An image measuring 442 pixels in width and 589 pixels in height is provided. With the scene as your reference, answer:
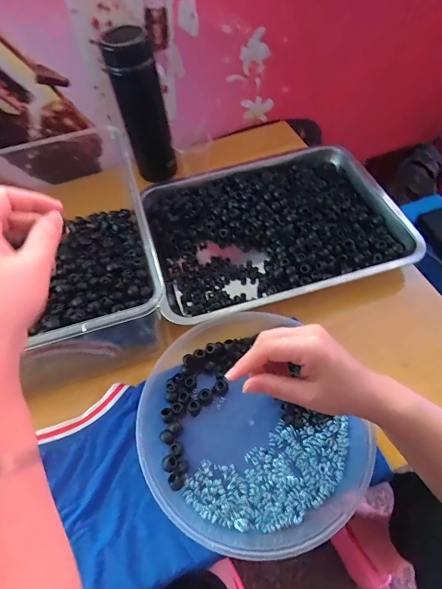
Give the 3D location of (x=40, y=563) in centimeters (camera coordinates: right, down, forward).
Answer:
(-10.1, 15.0, 19.8)

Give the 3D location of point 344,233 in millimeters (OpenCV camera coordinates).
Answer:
(175, -87, 503)

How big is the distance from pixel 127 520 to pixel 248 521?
11.7cm

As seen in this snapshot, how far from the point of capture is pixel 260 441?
0.37m

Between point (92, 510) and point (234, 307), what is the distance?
0.831ft

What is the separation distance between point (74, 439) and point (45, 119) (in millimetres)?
508

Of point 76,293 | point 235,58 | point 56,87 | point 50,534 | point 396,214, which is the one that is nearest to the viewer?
point 50,534

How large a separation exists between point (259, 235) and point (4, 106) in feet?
1.45

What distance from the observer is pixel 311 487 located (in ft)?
1.14

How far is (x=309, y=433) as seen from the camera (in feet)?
1.23

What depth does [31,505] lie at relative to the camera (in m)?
0.20

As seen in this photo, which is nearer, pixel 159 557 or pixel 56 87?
pixel 159 557

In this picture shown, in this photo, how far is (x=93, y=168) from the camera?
0.66 metres

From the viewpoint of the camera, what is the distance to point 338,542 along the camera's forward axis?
0.72 meters

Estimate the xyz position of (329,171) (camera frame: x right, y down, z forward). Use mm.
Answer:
(188, -211, 611)

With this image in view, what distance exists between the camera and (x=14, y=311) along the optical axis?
21.1cm

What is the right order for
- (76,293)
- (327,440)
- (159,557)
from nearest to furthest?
(159,557), (327,440), (76,293)

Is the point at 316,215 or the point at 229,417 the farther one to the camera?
the point at 316,215

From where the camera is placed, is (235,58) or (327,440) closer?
(327,440)

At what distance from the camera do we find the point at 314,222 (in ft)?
1.69

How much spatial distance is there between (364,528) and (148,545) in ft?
1.88

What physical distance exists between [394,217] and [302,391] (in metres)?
0.34

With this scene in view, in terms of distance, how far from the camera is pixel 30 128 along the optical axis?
0.58m
